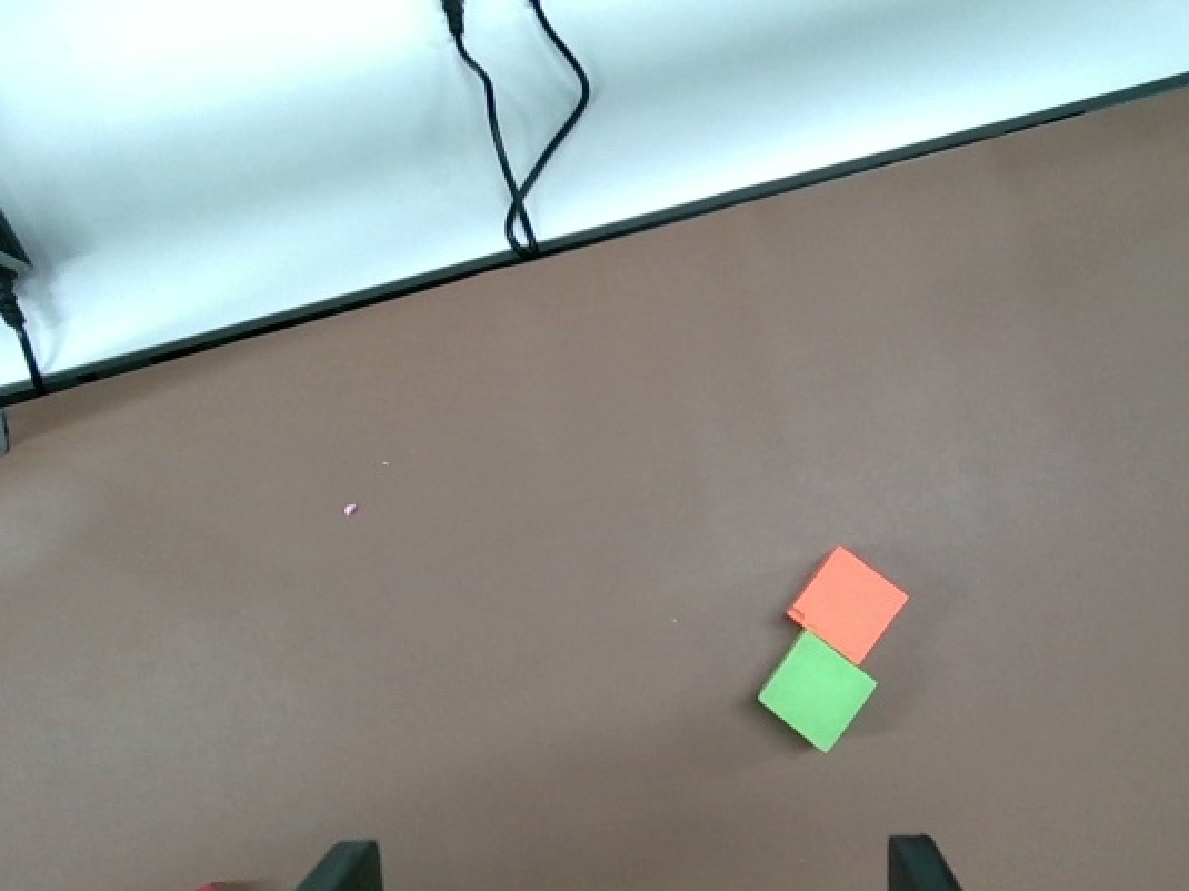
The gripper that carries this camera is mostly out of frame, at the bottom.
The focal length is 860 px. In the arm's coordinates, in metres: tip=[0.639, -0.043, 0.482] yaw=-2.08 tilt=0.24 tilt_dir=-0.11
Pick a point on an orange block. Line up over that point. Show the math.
Orange block: pixel (850, 605)
Going straight down, the gripper lands at: (738, 683)
Error right in the picture: about 0.080 m
Error up in the picture: about 0.056 m
Picture right, in the arm's axes = (cos(yaw), sin(yaw)) = (cos(-2.08), sin(-2.08)) = (-0.487, -0.873)
Picture up, in the arm's axes = (-sin(yaw), cos(yaw)) = (0.873, -0.487)
Move = error right * picture right + error up * picture up = 0.080 * (-0.487, -0.873) + 0.056 * (0.873, -0.487) = (0.010, -0.097) m
Target = tip + move = (0.639, -0.043) + (0.010, -0.097) = (0.649, -0.140) m
Distance to move = sqrt(0.010^2 + (-0.097)^2) = 0.098 m
Lined up before moving (within 0.02 m)? 0.098 >= 0.02, so no
